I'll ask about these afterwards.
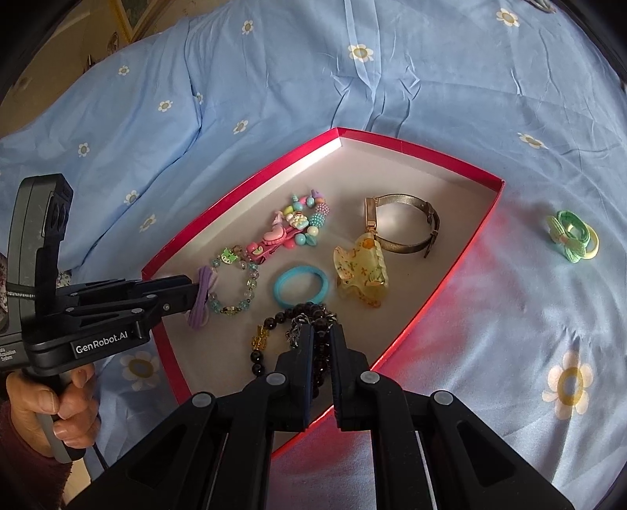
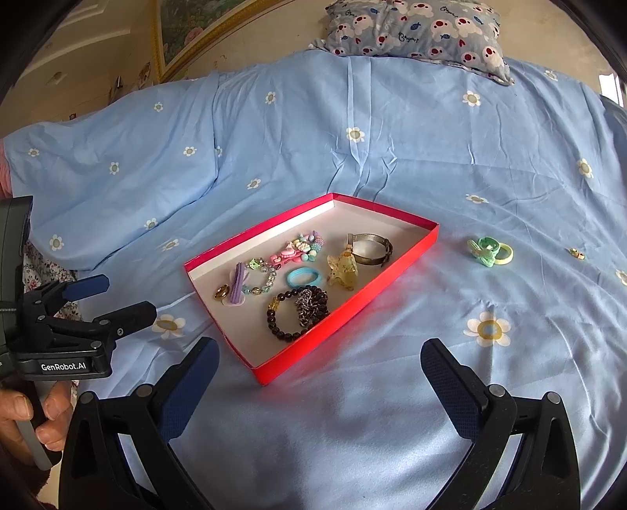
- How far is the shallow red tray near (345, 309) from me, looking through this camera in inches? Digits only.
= 8.1
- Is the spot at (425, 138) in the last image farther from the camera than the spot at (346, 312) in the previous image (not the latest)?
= yes
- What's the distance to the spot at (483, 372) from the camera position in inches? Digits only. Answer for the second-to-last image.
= 3.9
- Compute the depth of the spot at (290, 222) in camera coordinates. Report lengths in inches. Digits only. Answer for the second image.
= 15.3
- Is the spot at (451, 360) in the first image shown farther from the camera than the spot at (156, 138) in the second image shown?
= no
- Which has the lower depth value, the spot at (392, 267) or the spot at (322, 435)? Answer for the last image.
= spot at (322, 435)
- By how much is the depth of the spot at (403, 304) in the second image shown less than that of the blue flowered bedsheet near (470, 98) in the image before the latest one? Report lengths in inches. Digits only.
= 1.4
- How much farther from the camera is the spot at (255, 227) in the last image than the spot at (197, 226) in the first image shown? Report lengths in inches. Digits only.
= 5.4
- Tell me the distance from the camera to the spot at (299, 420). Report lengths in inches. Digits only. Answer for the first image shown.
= 2.5
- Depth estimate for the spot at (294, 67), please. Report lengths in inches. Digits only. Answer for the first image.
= 14.9
